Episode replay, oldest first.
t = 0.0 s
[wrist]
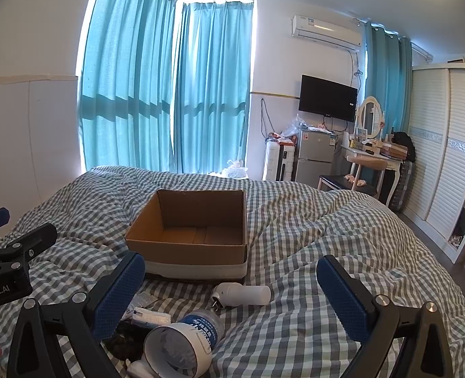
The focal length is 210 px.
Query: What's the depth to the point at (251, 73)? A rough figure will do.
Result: about 215 cm
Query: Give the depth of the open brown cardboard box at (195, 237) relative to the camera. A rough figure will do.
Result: about 49 cm
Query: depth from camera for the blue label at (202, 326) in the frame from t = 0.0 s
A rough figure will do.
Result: about 23 cm
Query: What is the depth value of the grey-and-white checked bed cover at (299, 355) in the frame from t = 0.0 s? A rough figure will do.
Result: about 15 cm
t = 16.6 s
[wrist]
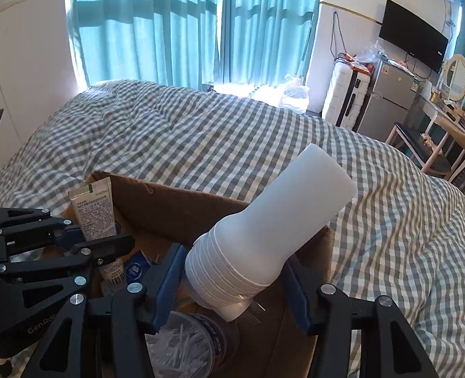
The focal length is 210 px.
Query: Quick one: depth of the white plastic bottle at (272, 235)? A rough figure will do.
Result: about 8 cm
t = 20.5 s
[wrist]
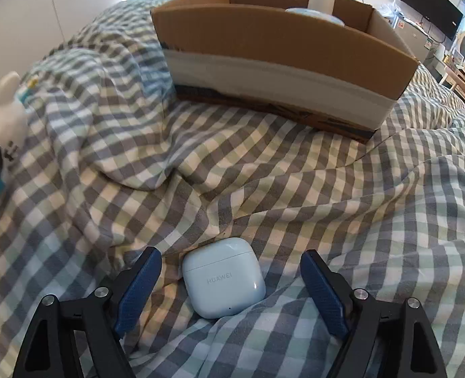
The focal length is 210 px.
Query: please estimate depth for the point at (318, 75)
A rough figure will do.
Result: about 13 cm
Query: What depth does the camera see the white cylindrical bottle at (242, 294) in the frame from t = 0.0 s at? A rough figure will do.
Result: about 30 cm
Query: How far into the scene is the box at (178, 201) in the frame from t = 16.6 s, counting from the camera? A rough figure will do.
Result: about 16 cm
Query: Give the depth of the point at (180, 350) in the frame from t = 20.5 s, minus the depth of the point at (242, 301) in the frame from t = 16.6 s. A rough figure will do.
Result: -2 cm
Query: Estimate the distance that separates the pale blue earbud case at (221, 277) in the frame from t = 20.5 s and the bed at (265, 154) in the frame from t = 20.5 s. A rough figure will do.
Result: about 10 cm
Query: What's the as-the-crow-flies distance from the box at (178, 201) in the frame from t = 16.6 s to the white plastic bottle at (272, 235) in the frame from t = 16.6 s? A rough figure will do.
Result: about 10 cm
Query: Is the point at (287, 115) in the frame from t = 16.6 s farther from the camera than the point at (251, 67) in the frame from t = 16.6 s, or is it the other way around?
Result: the point at (251, 67) in the frame from t = 16.6 s
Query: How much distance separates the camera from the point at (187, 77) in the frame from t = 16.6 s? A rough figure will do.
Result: about 147 cm
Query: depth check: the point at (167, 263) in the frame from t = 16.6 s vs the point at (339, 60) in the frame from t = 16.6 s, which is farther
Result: the point at (339, 60) in the frame from t = 16.6 s
